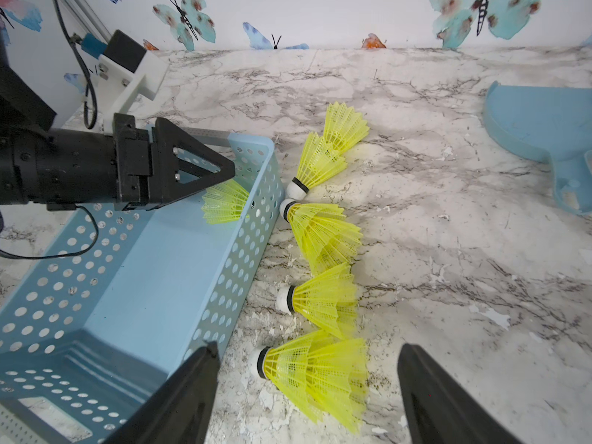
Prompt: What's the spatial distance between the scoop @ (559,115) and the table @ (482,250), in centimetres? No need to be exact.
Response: 21

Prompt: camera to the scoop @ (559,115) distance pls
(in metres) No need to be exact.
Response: 0.30

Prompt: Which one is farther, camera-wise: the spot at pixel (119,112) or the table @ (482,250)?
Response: table @ (482,250)

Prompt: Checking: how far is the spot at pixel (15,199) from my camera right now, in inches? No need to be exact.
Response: 7

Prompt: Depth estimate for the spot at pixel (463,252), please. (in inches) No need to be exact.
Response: 10

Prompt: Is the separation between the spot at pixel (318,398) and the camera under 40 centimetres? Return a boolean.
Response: True

